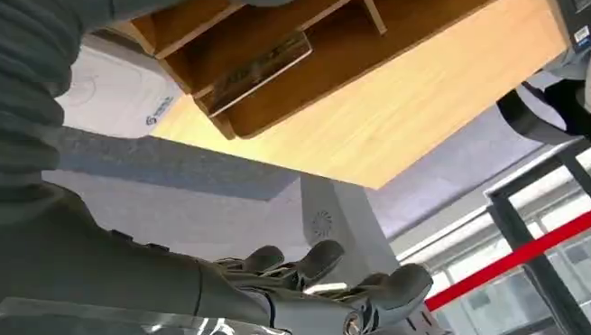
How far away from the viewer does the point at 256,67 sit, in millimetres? The estimated depth of the point at 256,67 from the camera is 193 millimeters.
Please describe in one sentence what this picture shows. The picture shows a tilted indoor view of a dark grey robotic hand near a light wooden surface holding a brown compartmented organiser, with a grey floor and windows beyond.
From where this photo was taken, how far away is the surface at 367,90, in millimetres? The camera is separated from the surface at 367,90 by 437 millimeters.
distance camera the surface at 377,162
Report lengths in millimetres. The surface at 377,162 has a depth from the camera of 586 millimeters.
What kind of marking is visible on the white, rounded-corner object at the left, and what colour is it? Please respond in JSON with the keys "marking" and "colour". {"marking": "logo", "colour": "blue"}
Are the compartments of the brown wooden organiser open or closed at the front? The visible compartments of the organiser are open.
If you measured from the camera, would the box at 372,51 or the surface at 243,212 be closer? Weighing the box at 372,51 against the surface at 243,212 for camera distance, the nearer is the box at 372,51.
